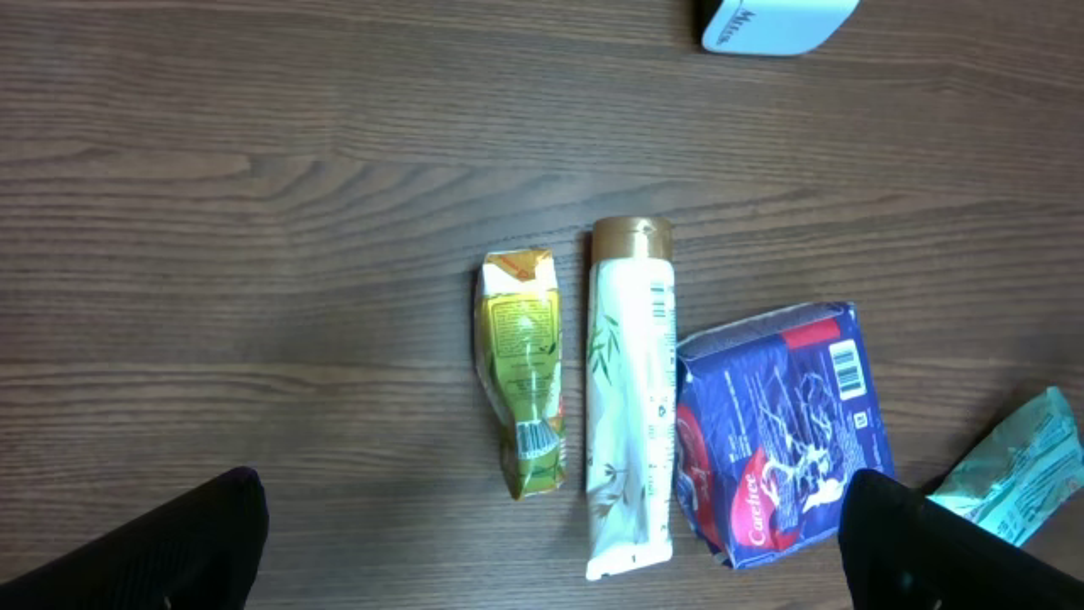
How long is the white bottle located at x=630, y=322, measured along its longest visible side? Answer: Looks like 7.7 in.
Need depth of the white bottle located at x=630, y=322 from the camera. Answer: Estimated at 12.1 in.
Compared to 3.3 in, is the white bottle located at x=630, y=322 wider? Return a boolean. Answer: false
In this picture, how far from the camera is the green tea packet located at x=1018, y=475? Answer: It's about 14.2 in away.
